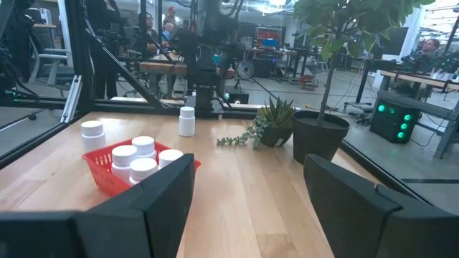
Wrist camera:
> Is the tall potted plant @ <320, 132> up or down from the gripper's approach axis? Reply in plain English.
Shift down.
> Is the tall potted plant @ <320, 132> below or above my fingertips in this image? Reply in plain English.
In the image, the tall potted plant @ <320, 132> is above the fingertips.
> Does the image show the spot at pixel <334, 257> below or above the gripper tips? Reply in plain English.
The spot at pixel <334, 257> appears below the gripper tips in the image.
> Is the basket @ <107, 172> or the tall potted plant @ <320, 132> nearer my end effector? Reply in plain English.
the basket
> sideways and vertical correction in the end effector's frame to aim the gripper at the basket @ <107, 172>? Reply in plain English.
Move 17.8 cm to the left and 11.1 cm down.
